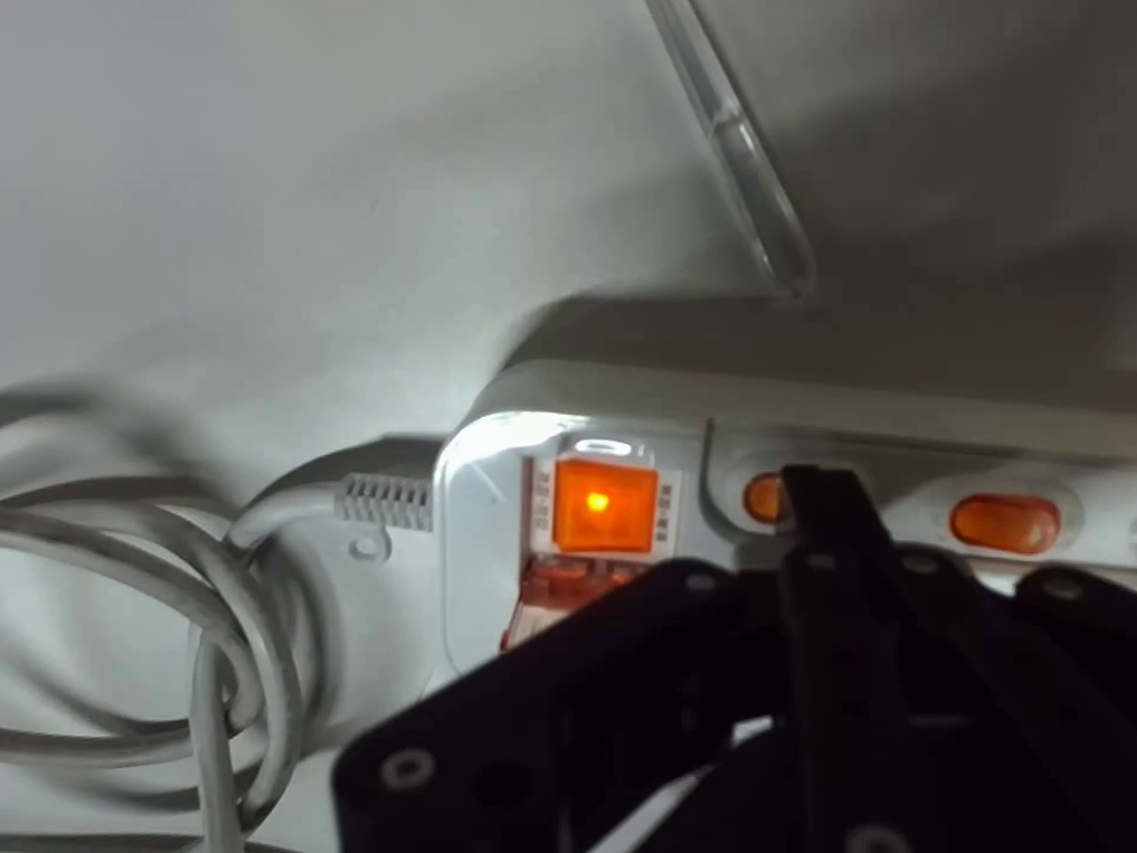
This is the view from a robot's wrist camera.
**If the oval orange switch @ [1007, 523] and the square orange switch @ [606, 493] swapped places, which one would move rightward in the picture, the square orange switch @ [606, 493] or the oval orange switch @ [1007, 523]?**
the square orange switch

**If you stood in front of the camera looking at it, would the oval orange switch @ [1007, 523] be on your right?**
no

